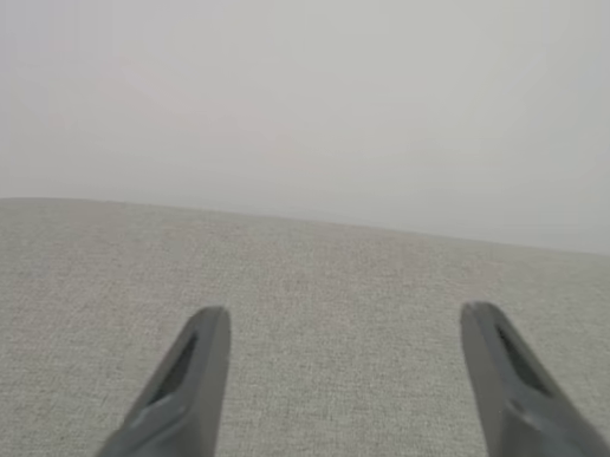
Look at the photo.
So how far is the point at [285, 104] from the point at [540, 309]?
[1] 349 mm
[2] 655 mm

1

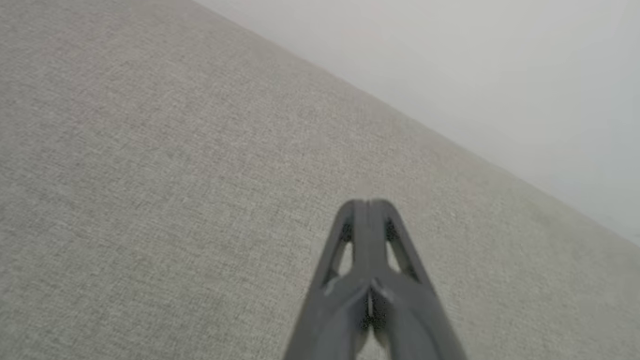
So how far is the point at [191, 219] from the point at [89, 202]?
[1] 75 mm
[2] 47 mm

2

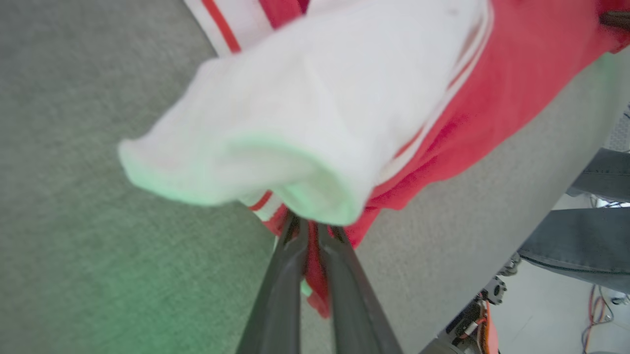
So how far is the point at [146, 133] from the point at [209, 263]?
[1] 17 mm
[2] 90 mm
[3] 51 mm
[4] 29 mm

3

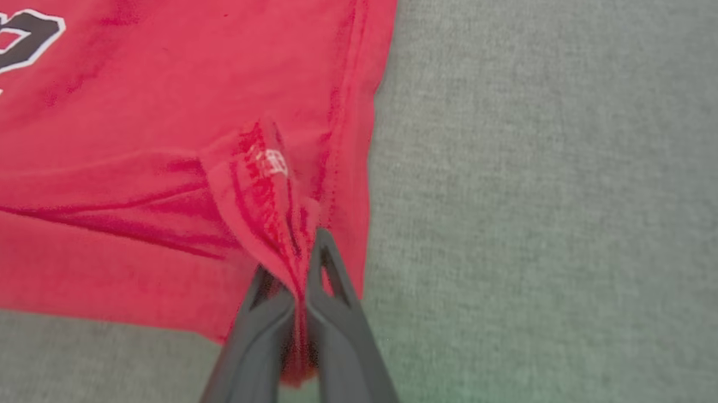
So how far is the point at [671, 211] from the point at [404, 364]?
[1] 172 mm
[2] 97 mm

2

